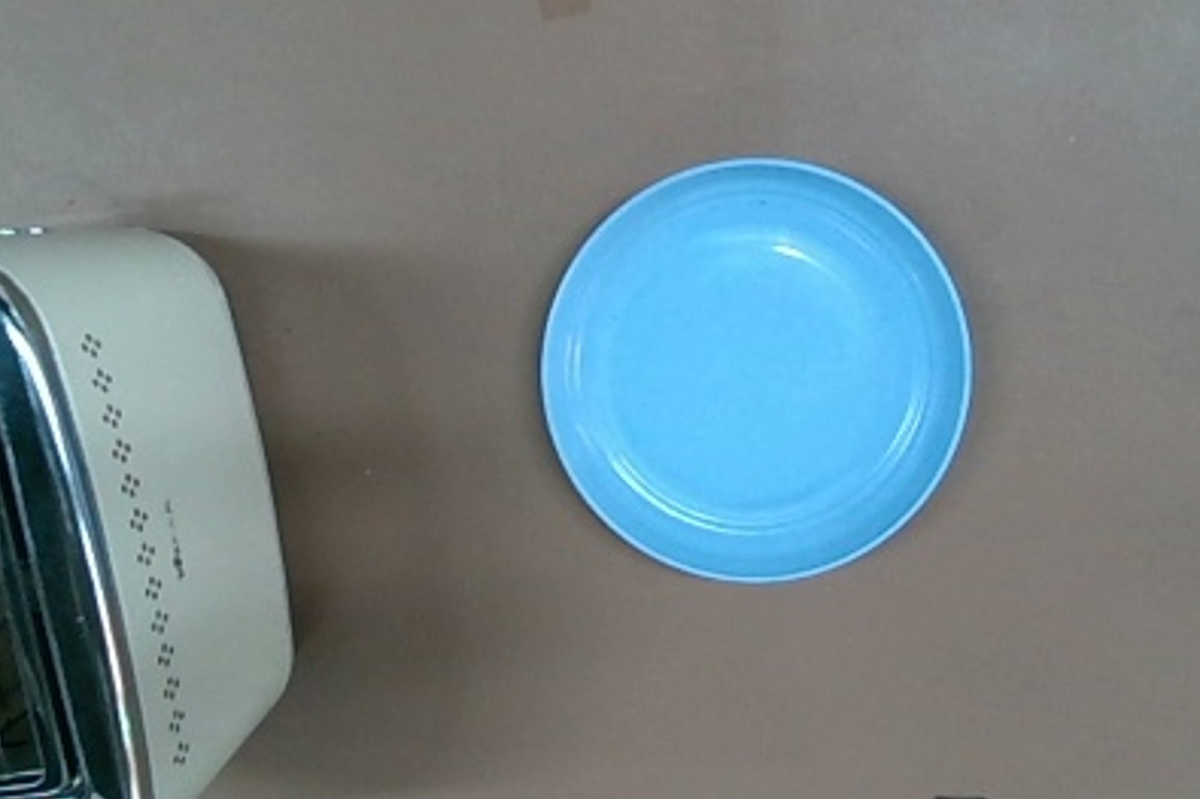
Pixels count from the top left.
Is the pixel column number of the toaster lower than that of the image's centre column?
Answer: yes
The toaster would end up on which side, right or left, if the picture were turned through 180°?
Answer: right
